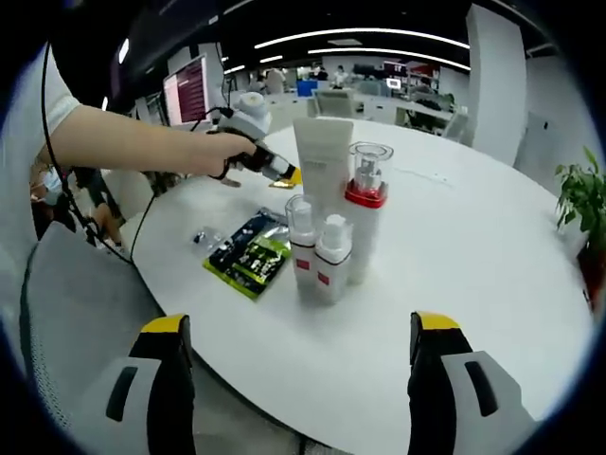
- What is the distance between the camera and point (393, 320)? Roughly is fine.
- around 20 cm
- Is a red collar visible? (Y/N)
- Y
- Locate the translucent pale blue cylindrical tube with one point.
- No translucent pale blue cylindrical tube in view, so I can't say.
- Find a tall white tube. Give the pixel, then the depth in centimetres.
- (322, 161), 18 cm
